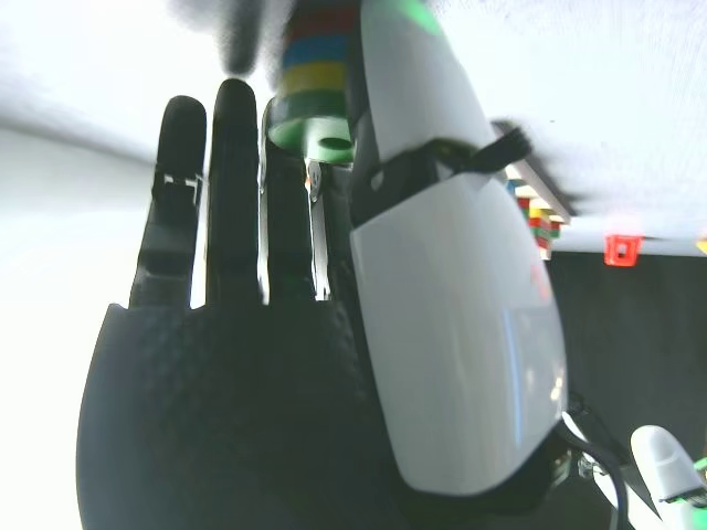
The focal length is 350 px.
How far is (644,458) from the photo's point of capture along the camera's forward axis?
9.83 inches

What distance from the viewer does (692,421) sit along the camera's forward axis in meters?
0.700

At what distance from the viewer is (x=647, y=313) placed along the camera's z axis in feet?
2.419

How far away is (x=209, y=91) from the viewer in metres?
0.147

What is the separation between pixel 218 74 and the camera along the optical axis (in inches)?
5.26

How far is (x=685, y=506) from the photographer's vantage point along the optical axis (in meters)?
0.234

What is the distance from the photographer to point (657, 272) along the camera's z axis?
734mm
